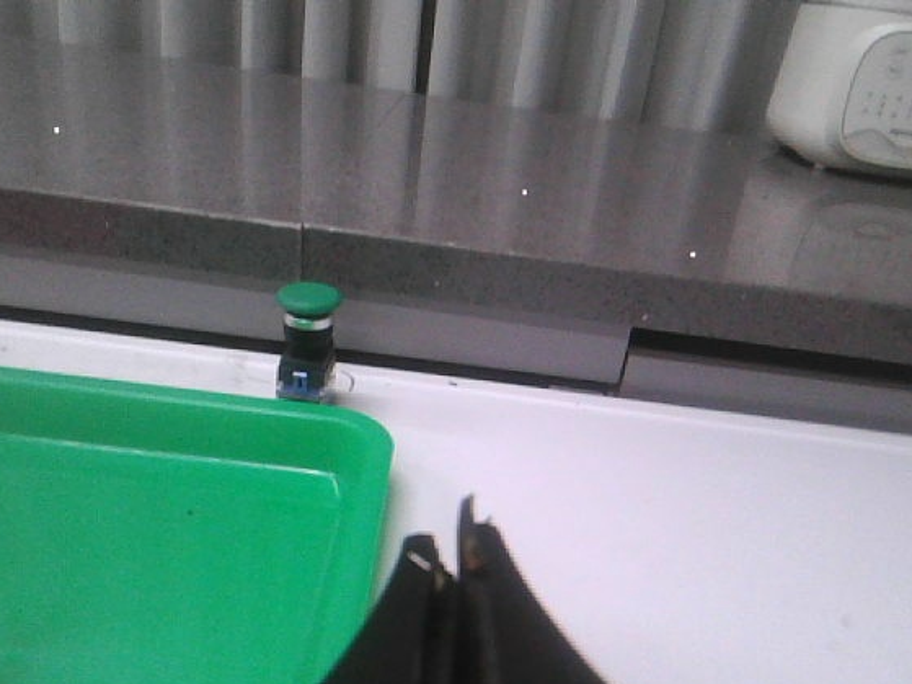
Does the green button at 309,337 fall inside the right half of the frame? No.
If the camera were level and pointing due south, would the green button at 309,337 be toward the west or east? East.
